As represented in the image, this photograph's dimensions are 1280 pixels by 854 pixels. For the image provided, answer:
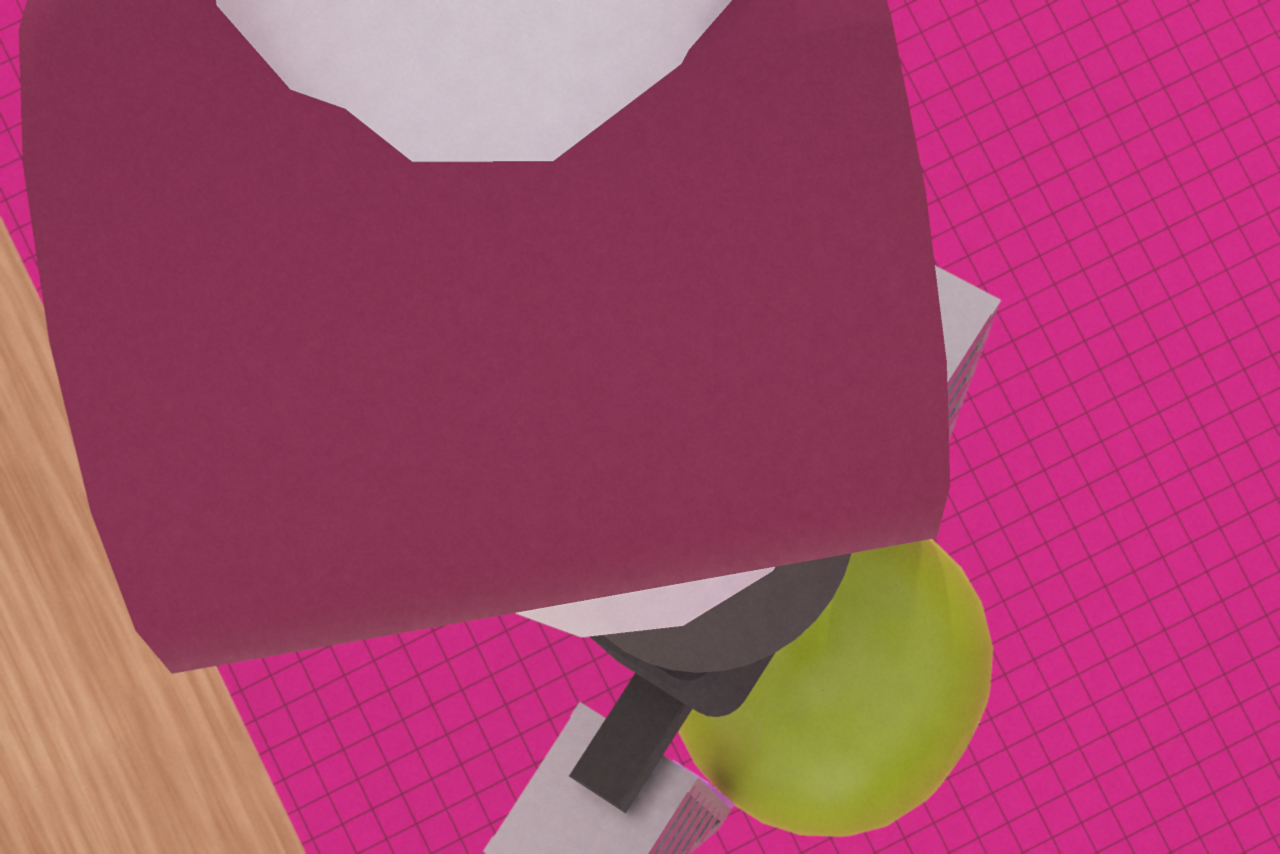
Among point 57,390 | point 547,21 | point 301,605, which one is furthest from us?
point 57,390

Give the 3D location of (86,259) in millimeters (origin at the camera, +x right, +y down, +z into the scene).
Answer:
(-65, -20, 289)

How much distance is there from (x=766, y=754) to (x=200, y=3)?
0.278m

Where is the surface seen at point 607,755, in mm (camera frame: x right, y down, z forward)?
(-6, 65, 486)

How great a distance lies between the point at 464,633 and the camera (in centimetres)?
81.5

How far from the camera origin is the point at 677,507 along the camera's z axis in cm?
30.8

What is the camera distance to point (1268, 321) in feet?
2.723

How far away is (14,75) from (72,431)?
22.74 inches

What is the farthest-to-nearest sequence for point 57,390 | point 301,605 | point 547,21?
point 57,390
point 301,605
point 547,21

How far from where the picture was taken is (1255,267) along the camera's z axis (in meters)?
0.832

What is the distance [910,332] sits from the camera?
296 millimetres

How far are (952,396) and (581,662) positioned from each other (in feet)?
1.063

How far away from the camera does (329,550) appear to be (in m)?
0.305

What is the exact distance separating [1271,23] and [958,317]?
0.389 metres

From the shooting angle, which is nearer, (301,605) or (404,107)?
(404,107)

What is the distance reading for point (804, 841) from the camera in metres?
0.808

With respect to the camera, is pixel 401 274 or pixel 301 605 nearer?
pixel 401 274

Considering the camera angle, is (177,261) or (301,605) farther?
(301,605)

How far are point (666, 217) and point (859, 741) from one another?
26.4 cm

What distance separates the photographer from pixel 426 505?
302 mm

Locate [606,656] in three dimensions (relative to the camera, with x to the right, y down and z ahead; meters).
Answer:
(-0.011, 0.076, 0.815)

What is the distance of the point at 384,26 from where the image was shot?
284 millimetres

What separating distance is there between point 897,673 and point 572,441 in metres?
0.249
